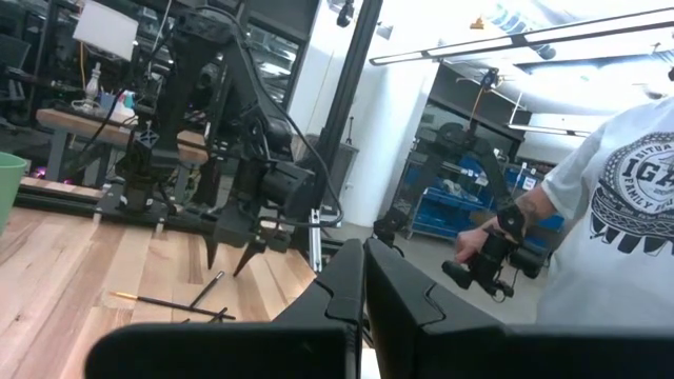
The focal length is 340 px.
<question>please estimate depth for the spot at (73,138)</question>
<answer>It's 1.85 meters away.</answer>
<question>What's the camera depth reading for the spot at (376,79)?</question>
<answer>Estimated at 4.10 meters.</answer>
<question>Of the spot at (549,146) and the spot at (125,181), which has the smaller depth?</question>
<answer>That's the spot at (125,181).</answer>
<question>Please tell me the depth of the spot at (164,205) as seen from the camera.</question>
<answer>Maybe 0.72 meters.</answer>
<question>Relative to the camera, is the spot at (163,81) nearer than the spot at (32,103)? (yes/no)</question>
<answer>yes</answer>
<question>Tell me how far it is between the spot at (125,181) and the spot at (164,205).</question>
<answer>Roughly 0.09 meters.</answer>
